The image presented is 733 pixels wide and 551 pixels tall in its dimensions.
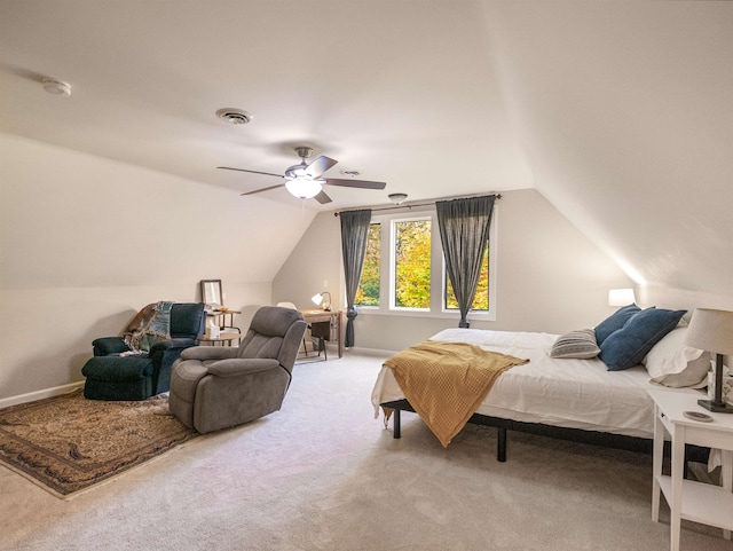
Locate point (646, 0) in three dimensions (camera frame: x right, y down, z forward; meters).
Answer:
(0.69, -0.68, 0.92)

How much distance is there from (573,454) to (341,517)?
184 cm

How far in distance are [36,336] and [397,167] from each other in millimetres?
4294

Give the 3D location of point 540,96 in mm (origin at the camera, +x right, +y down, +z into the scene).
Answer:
(962, -991, 2066)

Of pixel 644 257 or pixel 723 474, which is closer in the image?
pixel 723 474

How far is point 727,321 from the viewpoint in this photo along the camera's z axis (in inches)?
67.6

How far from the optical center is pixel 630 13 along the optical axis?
3.33 ft

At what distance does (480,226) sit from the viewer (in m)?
5.21

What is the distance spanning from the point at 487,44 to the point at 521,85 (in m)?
0.38

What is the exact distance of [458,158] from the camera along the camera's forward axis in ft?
12.2

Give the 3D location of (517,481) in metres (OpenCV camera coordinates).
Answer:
(0.98, 1.34, 2.43)

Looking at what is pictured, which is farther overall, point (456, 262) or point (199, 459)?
point (456, 262)

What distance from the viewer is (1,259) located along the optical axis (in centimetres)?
355

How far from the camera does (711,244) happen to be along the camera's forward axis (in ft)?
6.15

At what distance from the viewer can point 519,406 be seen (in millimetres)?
2551

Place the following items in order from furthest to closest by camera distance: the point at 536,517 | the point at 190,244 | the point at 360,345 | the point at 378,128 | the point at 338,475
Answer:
the point at 360,345 → the point at 190,244 → the point at 378,128 → the point at 338,475 → the point at 536,517

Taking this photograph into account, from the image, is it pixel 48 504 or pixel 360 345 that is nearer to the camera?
pixel 48 504

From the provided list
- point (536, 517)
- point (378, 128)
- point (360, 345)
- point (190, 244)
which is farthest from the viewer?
point (360, 345)

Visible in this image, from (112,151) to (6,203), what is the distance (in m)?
0.99

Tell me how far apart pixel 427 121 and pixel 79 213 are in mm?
3561

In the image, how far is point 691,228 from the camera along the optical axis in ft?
6.30

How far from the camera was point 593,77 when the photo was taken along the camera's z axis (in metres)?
1.47

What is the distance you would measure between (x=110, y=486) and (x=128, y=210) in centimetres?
292
